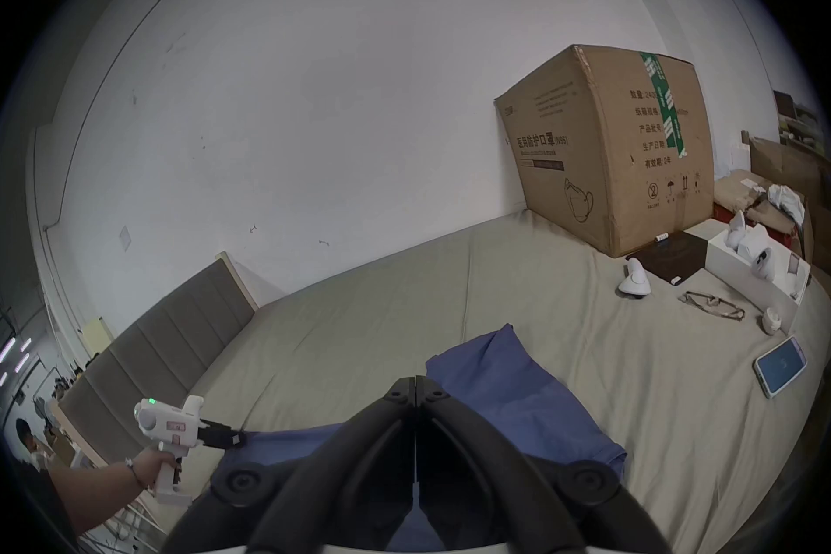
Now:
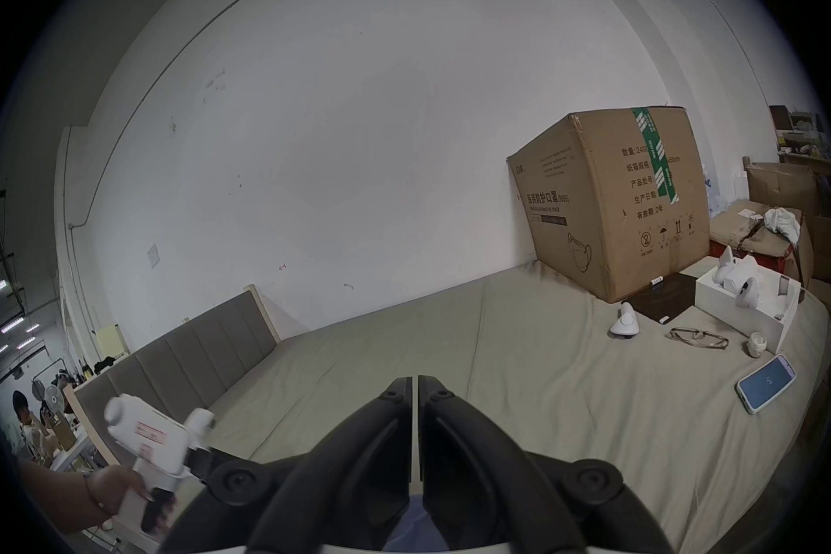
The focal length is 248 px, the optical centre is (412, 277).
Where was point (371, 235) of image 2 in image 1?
[345, 186]
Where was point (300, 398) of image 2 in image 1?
[275, 373]
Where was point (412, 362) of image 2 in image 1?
[397, 326]
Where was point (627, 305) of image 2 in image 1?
[635, 261]
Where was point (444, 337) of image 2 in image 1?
[429, 294]
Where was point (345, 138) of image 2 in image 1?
[313, 83]
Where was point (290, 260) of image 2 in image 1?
[261, 221]
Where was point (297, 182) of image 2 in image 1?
[263, 136]
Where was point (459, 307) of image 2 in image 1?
[445, 259]
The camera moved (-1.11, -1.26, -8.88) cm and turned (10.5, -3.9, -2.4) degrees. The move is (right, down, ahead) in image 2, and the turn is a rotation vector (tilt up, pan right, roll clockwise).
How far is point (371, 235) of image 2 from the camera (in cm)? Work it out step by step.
In image 1: (345, 186)
Lens distortion: small
Without the rotation = (345, 186) rotated by (-10.5, 3.9, 2.4) degrees = (368, 234)
Disparity in x = 368 - 371 = -3 px, too small to triangulate
Estimated depth ≈ 115.8 cm
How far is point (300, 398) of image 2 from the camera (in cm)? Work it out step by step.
In image 1: (275, 373)
Lens distortion: too large to triangulate
Estimated depth ≈ 63.6 cm
